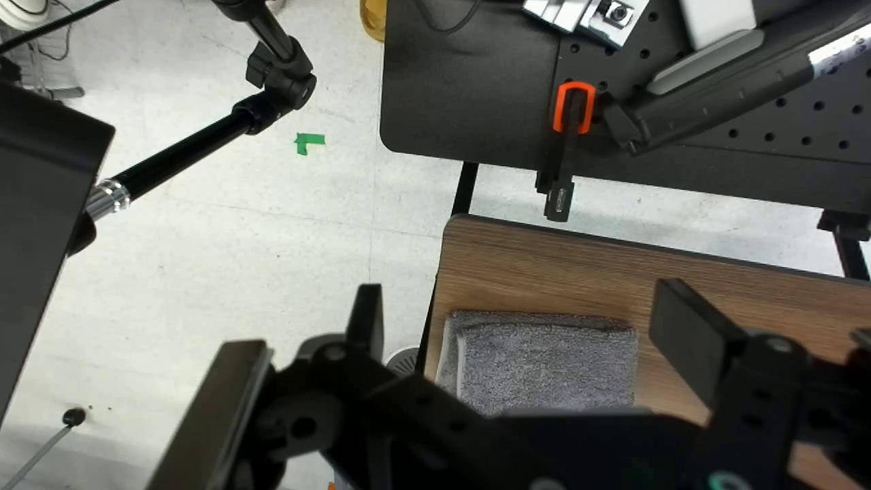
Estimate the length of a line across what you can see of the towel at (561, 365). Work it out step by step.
Real size ≈ 18.4 cm
Edge pixels: (439, 361), (636, 368)
Size in pixels = √((636 − 439)² + (368 − 361)²) = 197 px
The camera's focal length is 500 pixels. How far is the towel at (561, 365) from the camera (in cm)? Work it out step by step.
Depth = focal length × real size / size in pixels = 500 × 18.4 / 197 = 46.7 cm
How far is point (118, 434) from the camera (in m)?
1.766
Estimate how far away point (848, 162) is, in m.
0.388
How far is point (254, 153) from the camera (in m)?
1.264
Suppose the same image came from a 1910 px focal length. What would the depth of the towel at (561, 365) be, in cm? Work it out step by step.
Depth = focal length × real size / size in pixels = 1910 × 18.4 / 197 = 178.4 cm
